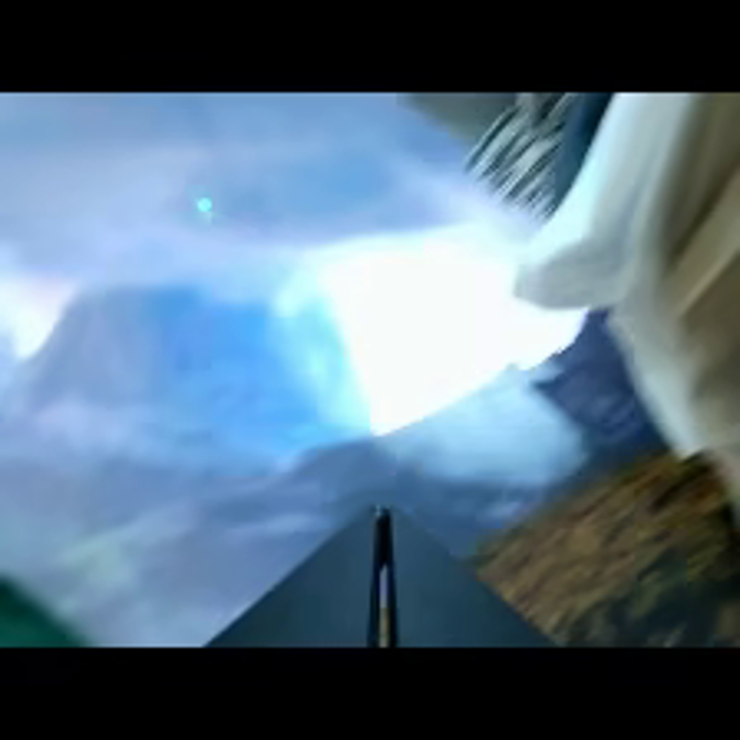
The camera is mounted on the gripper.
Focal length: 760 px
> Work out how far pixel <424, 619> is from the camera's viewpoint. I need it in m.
0.113 meters
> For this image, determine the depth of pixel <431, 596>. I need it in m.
0.119 meters
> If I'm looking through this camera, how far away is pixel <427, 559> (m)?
0.133 meters
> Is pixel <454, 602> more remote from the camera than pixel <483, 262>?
No
